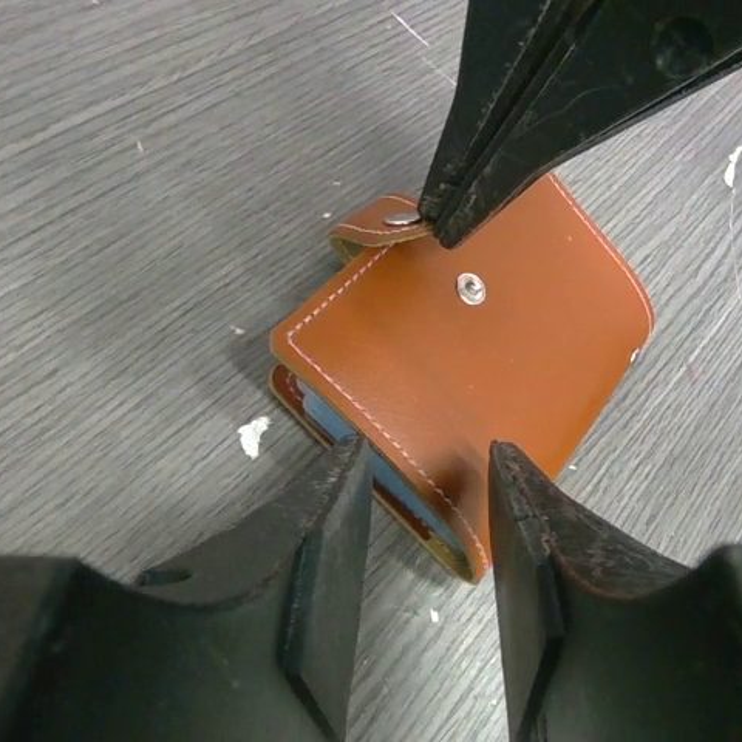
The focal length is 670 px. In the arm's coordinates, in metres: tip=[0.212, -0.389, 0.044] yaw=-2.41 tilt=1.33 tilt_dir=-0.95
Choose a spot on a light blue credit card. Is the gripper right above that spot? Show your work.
Light blue credit card: pixel (402, 487)
Going straight down, the gripper lands at: (423, 458)
Error right in the picture ≈ -0.003 m
Error up in the picture ≈ -0.006 m
Picture right, in the arm's axes = (cos(yaw), sin(yaw)) = (cos(-2.41), sin(-2.41)) = (-0.744, -0.668)
Picture up, in the arm's axes = (-sin(yaw), cos(yaw)) = (0.668, -0.744)
Move = error right × picture right + error up × picture up = -0.003 × (-0.744, -0.668) + (-0.006) × (0.668, -0.744) = (-0.002, 0.006) m
Goal = tip + move = (0.212, -0.389) + (-0.002, 0.006) = (0.210, -0.383) m
Distance to move = √((-0.002)² + 0.006²) = 0.006 m
Lined up (within 0.02 m)? 0.006 < 0.02, so yes
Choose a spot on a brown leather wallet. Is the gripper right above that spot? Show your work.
Brown leather wallet: pixel (479, 340)
Going straight down, the gripper lands at: (423, 458)
Error right in the picture ≈ 0.015 m
Error up in the picture ≈ 0.033 m
Picture right, in the arm's axes = (cos(yaw), sin(yaw)) = (cos(-2.41), sin(-2.41)) = (-0.744, -0.668)
Picture up, in the arm's axes = (-sin(yaw), cos(yaw)) = (0.668, -0.744)
Move = error right × picture right + error up × picture up = 0.015 × (-0.744, -0.668) + 0.033 × (0.668, -0.744) = (0.011, -0.035) m
Goal = tip + move = (0.212, -0.389) + (0.011, -0.035) = (0.223, -0.424) m
Distance to move = √(0.011² + (-0.035)²) = 0.037 m
Lined up (within 0.02 m)? 0.037 ≥ 0.02, so no
